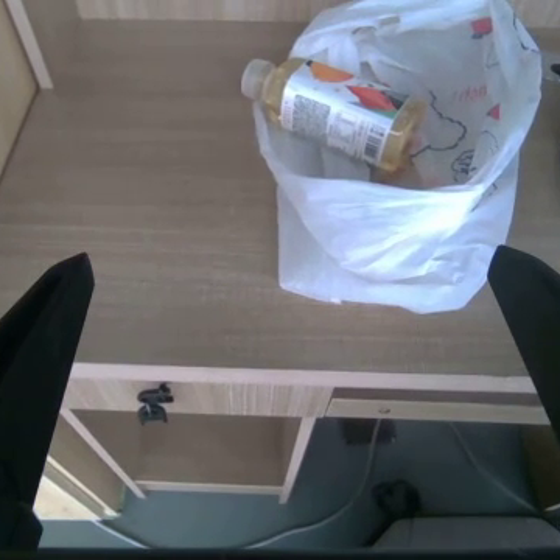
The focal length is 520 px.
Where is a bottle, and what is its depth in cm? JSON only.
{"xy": [339, 109], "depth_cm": 45.3}
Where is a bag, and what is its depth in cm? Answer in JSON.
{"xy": [385, 243], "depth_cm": 32.8}
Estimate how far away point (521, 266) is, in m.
0.114
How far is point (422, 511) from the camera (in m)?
0.961
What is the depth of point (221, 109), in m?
0.535
